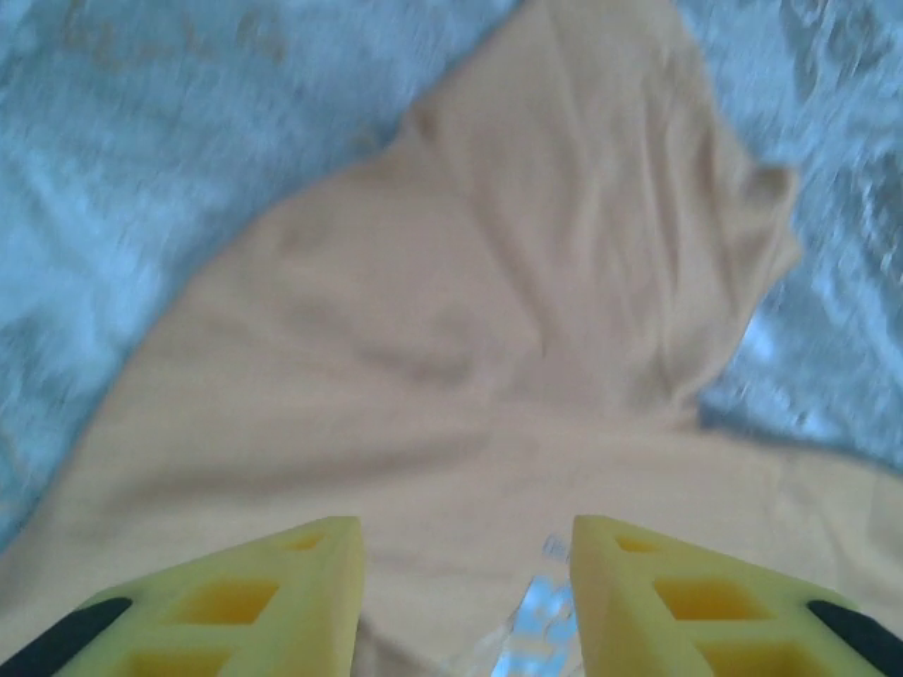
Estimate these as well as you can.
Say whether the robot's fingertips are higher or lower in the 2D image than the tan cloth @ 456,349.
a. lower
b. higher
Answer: a.
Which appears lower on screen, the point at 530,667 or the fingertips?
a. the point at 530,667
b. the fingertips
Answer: a.
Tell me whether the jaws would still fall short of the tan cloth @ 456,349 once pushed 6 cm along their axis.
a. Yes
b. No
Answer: a.
